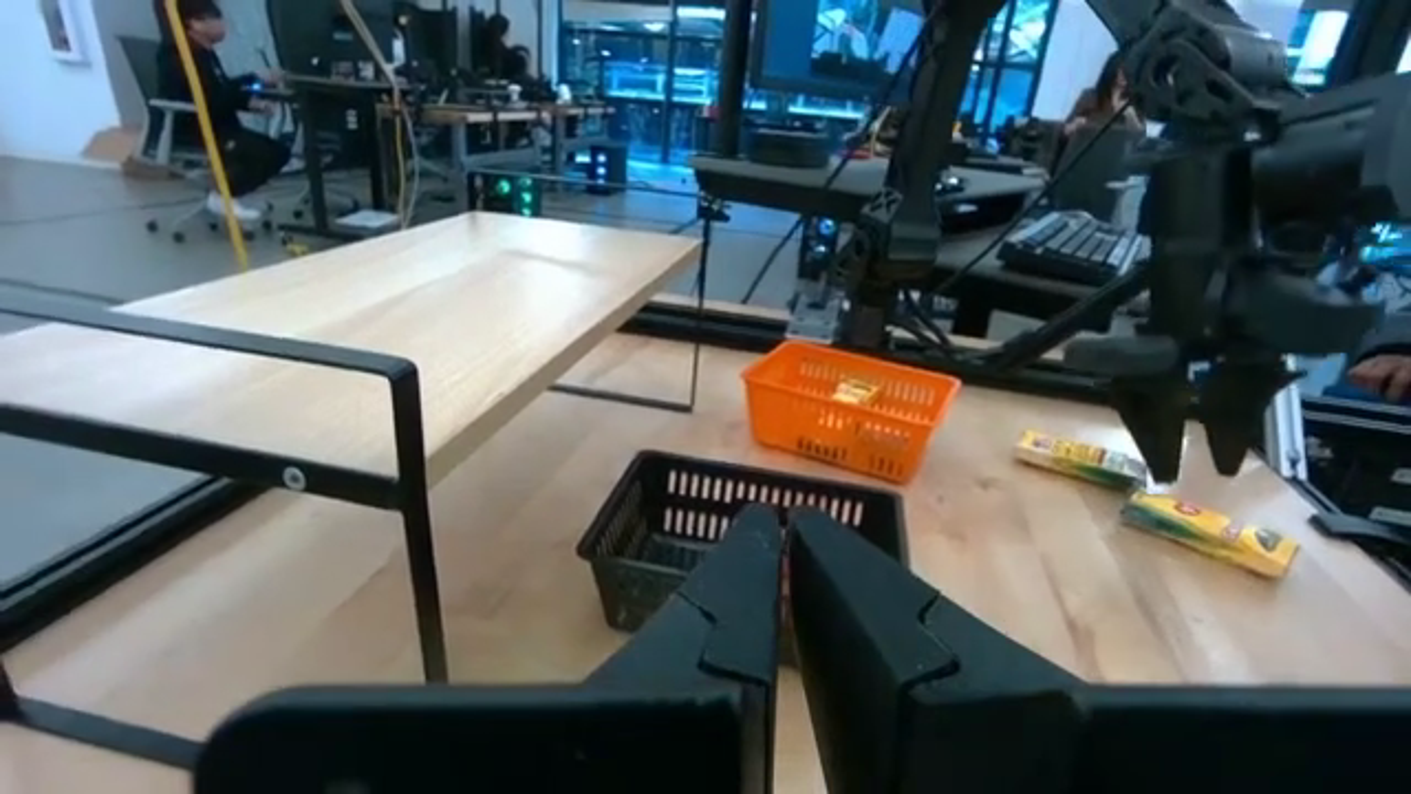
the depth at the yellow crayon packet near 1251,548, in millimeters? 461 millimeters from the camera.
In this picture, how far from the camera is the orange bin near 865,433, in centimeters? It's roughly 53.6 centimeters from the lens.
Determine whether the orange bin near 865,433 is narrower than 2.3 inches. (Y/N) N
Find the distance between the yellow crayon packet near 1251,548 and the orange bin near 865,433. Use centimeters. Approximately 25.9 centimeters.
